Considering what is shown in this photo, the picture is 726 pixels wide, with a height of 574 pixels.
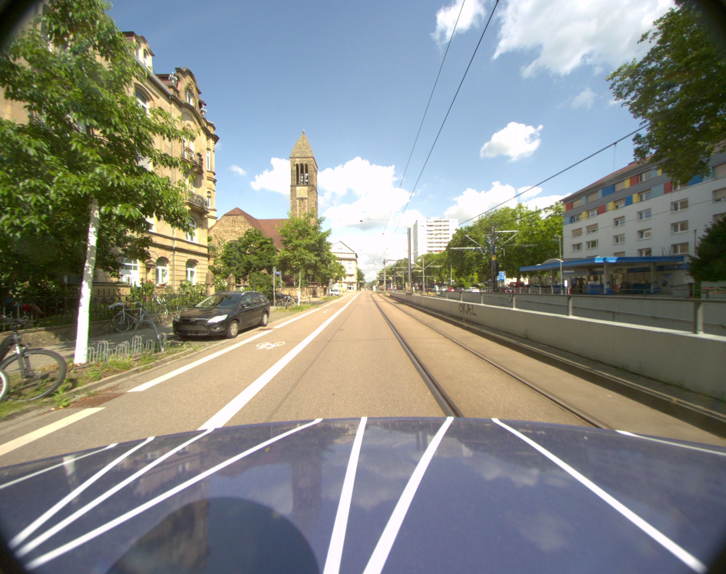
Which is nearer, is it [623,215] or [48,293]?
[48,293]

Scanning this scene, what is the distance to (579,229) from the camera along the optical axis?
48886 mm

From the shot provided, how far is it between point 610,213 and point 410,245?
41.8m

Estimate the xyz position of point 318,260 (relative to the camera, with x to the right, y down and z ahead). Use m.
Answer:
(-3.59, -2.27, 19.75)

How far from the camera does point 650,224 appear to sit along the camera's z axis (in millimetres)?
36463

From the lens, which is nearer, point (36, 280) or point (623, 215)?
point (36, 280)

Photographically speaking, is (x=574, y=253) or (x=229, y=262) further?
(x=574, y=253)

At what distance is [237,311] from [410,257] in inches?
710

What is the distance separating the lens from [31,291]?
394 inches

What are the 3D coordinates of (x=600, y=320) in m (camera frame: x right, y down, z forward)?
(12.11, 1.59, 13.08)

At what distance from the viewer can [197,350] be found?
24.0ft

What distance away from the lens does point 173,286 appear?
19289 millimetres

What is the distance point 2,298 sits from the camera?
21.9ft

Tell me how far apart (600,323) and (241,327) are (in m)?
16.9

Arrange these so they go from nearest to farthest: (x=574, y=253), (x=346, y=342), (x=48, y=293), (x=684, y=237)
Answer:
1. (x=346, y=342)
2. (x=48, y=293)
3. (x=684, y=237)
4. (x=574, y=253)

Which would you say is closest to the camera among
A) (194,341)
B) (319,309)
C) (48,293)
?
(194,341)

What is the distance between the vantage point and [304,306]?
20537 millimetres

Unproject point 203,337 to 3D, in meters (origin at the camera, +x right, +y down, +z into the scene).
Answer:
(-4.93, 1.46, 7.78)

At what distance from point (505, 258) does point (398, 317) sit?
65.6 meters

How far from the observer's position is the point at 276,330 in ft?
35.4

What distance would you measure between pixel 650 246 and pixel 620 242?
15.6 feet

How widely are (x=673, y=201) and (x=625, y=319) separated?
38562 millimetres

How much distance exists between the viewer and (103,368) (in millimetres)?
4791
